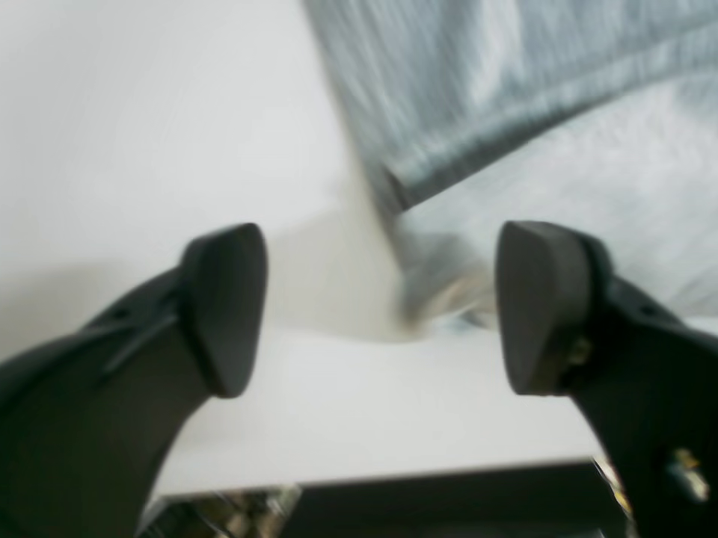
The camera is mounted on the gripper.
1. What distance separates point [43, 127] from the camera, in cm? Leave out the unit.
25.7
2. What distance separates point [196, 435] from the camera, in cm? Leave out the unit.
25.2
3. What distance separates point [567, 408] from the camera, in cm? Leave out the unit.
19.7
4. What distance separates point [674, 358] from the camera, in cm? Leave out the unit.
6.0
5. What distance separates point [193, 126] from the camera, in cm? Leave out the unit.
22.9
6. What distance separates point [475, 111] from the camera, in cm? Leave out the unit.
19.0
